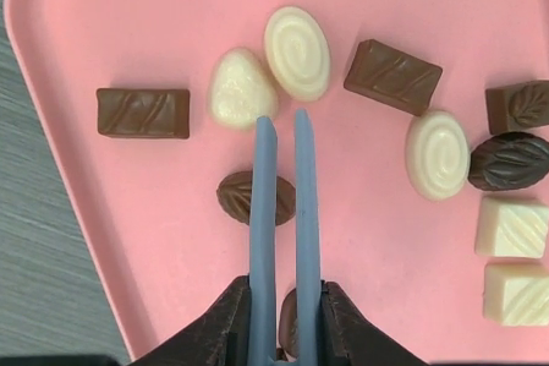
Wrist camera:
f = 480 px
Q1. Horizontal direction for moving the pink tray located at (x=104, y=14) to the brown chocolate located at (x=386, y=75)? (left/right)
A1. Right.

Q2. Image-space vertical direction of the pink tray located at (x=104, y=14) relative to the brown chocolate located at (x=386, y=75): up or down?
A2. Up.

